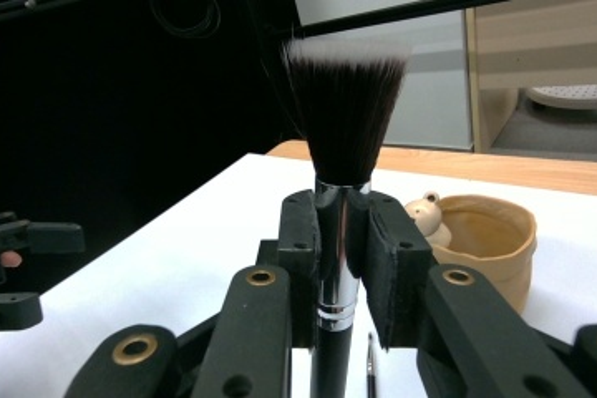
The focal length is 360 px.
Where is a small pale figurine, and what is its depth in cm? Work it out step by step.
Location: (422, 209)
Edge pixels: (419, 199), (446, 247)
Apparent size = √((446 − 419)² + (247 − 199)²) = 55 px
Physical size ≈ 3.6 cm
Distance = focal length × physical size ÷ apparent size = 360 × 3.6 ÷ 55 = 23.6 cm
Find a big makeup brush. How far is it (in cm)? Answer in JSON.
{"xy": [347, 88], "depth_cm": 6.8}
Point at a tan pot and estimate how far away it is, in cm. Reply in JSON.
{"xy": [491, 224], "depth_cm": 26.7}
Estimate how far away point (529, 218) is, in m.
0.232
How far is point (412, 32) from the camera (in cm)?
138.7
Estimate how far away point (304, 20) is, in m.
1.485
